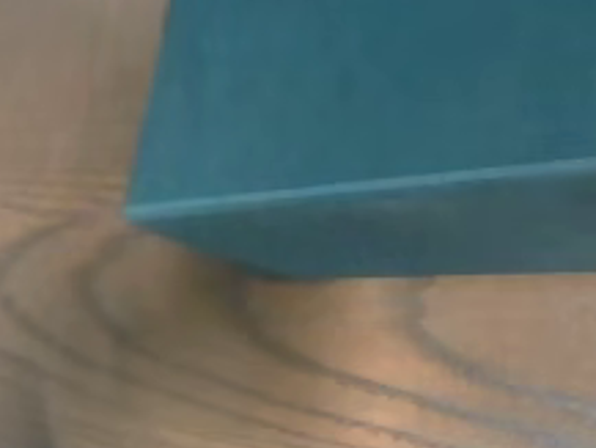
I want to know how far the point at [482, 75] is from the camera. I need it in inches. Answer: It's 9.1 in away.
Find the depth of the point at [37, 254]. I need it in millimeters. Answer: I'd say 512 mm.
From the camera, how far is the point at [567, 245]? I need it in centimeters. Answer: Its depth is about 25.7 cm.
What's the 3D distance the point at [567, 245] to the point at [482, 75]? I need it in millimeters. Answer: Close to 61 mm.
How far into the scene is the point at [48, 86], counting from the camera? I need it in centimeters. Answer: Roughly 56.0 cm.
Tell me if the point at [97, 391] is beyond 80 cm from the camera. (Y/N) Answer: N
